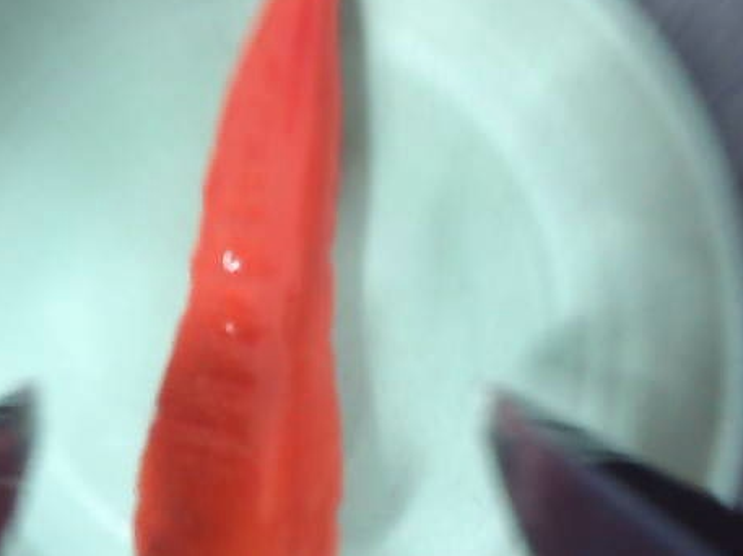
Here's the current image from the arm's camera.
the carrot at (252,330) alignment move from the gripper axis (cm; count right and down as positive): (0, -1)
